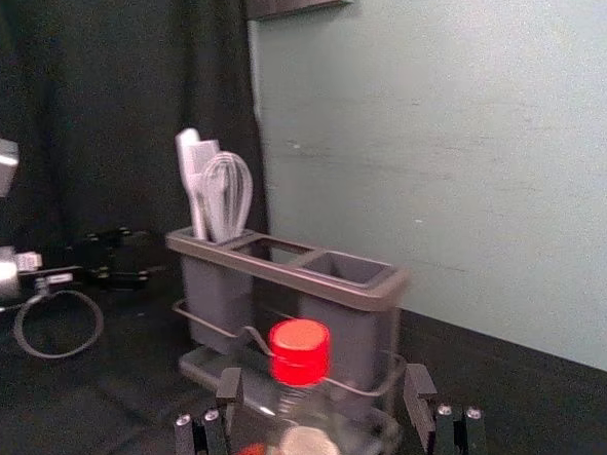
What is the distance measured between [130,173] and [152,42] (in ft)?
0.94

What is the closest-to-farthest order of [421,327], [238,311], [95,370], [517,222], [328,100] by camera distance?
[238,311], [95,370], [421,327], [517,222], [328,100]

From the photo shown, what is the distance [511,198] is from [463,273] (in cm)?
17.8

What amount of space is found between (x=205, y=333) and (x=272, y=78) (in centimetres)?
74.9

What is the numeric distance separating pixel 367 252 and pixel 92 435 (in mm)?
689

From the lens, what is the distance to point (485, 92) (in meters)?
0.71

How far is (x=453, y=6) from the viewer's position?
0.71 meters

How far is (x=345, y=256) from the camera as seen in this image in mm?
338

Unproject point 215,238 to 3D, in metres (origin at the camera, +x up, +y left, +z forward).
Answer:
(-0.011, 0.088, 0.404)

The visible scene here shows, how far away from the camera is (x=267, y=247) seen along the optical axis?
1.283ft

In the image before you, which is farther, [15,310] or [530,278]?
[530,278]

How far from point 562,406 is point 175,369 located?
1.321ft

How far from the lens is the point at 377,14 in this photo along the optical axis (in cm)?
79.2

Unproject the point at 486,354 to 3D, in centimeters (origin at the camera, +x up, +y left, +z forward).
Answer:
(-15.0, -21.4, 47.5)

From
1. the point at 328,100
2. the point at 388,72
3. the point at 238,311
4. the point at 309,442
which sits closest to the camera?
the point at 309,442

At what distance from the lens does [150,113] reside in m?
0.90

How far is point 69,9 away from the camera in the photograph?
0.76 m

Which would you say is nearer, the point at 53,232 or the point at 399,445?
the point at 399,445

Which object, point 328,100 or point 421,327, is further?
point 328,100

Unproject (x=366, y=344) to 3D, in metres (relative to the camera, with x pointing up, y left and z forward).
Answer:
(-0.086, -0.046, 0.297)

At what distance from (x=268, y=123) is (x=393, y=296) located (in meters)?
0.83

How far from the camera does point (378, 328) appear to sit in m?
0.30

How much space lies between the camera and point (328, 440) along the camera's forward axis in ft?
0.66
